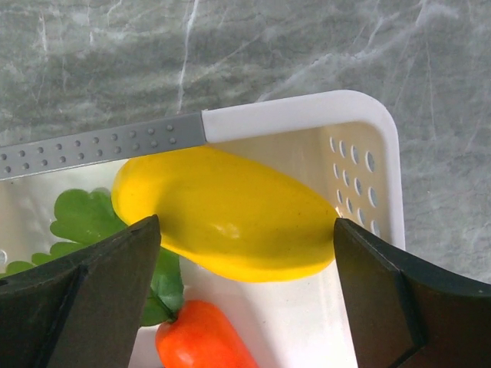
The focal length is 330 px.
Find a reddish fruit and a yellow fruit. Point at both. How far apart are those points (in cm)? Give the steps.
Reddish fruit: pixel (198, 343), depth ≈ 18.6 cm
Yellow fruit: pixel (245, 221), depth ≈ 14.0 cm
Gap across the image ≈ 7.9 cm
Depth gap = 18.6 - 14.0 = 4.6 cm
Total distance = √(gap across the image² + depth gap²) = √(7.9² + 4.6²) = 9.1 cm
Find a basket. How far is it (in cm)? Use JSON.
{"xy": [322, 136], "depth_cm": 19.1}
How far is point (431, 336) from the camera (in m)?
0.07
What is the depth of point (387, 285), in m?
0.09
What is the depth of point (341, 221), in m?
0.14
